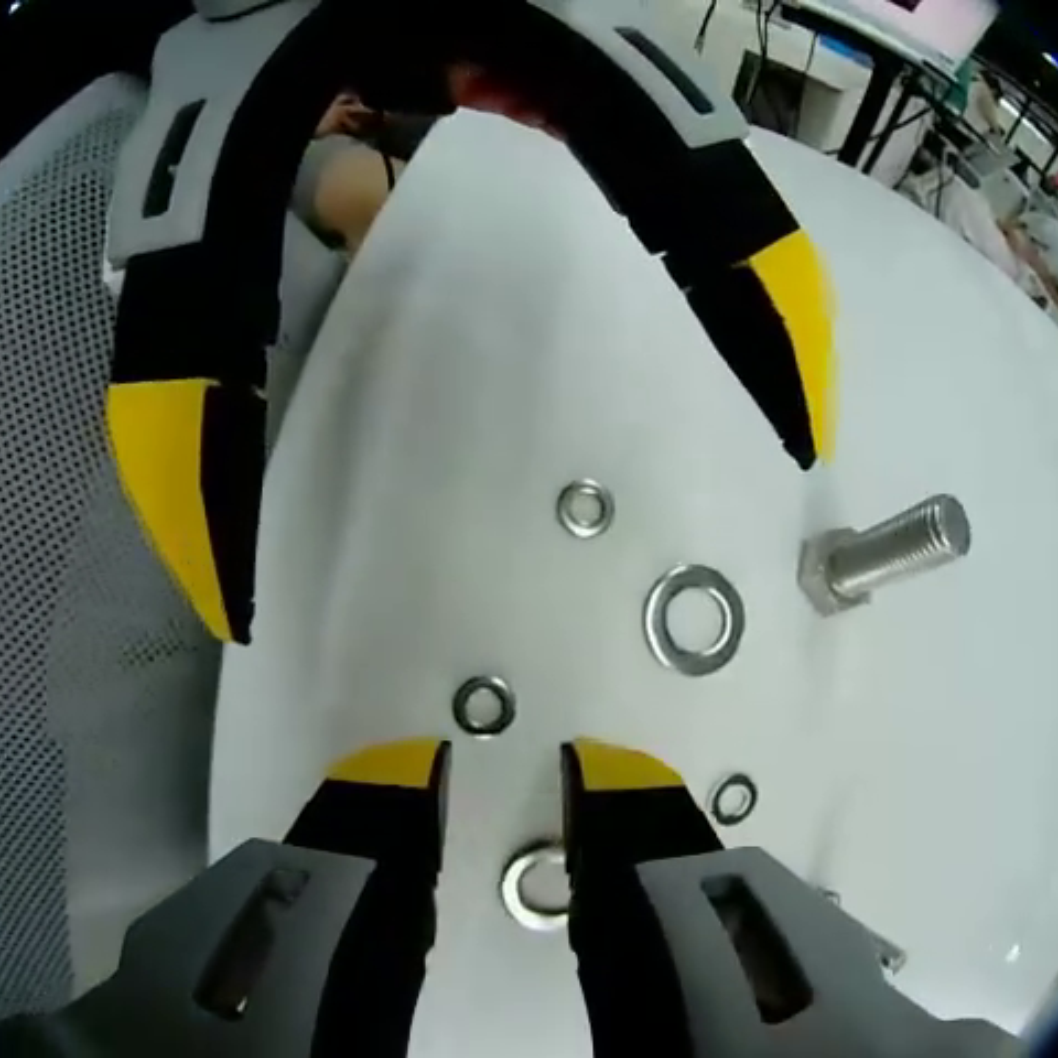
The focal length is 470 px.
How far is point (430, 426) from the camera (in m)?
0.165
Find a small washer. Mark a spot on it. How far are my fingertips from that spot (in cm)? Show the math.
Where the fingertips would meet: at (499, 753), depth ≈ 12.5 cm
Small washer: at (497, 726), depth ≈ 13.6 cm
Forward = object depth - fingertip depth = 13.6 - 12.5 = 1.1 cm
Right of the fingertips ≈ -0.1 cm
Down from the fingertips ≈ -0.4 cm
Total distance = √(forward² + right² + down²) = √(1.1² + (-0.1)² + (-0.4)²) = 1.2 cm
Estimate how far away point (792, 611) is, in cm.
13.9
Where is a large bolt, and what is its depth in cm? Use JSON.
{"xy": [845, 563], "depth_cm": 12.2}
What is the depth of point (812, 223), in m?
0.195
